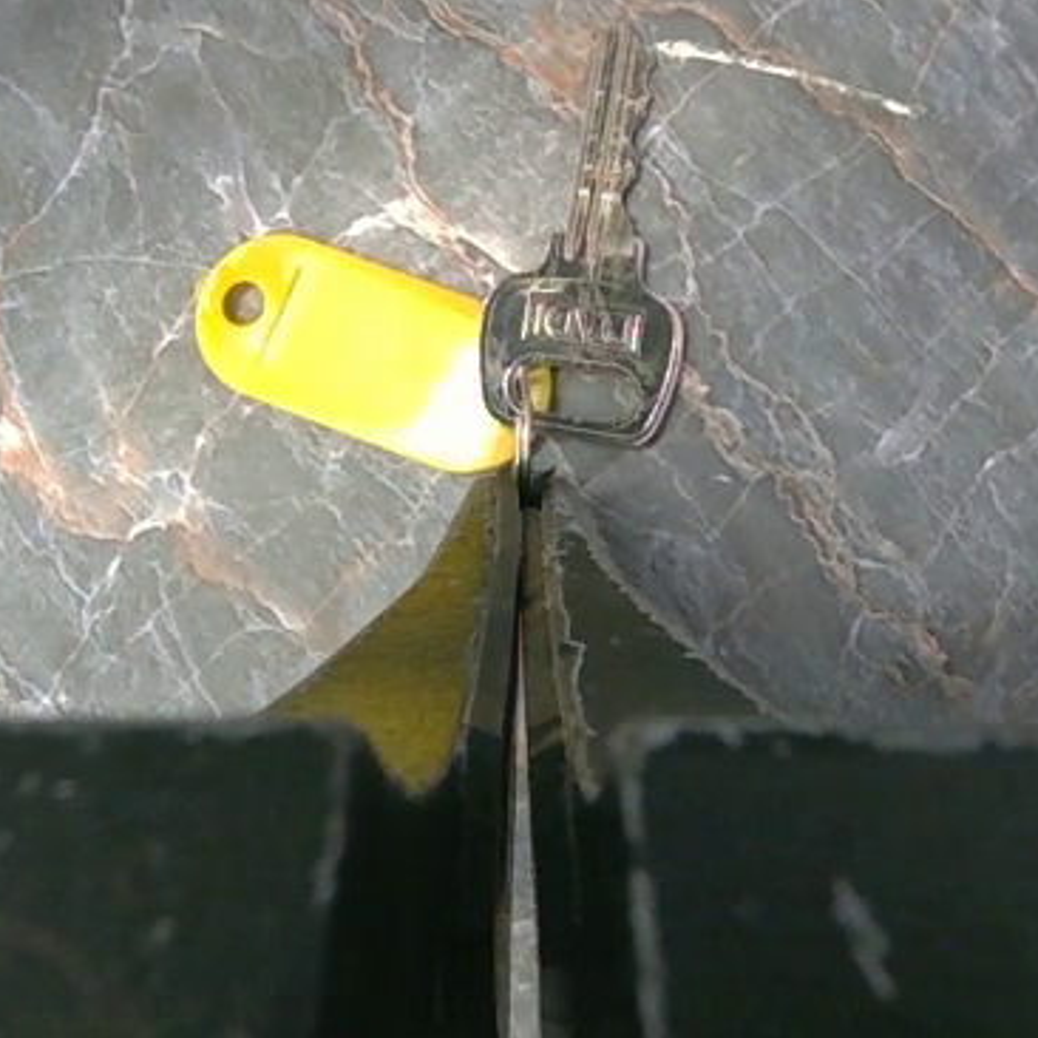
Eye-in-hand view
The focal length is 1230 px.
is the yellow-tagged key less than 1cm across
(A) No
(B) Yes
(A)
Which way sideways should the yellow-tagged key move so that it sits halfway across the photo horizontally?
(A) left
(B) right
(B)
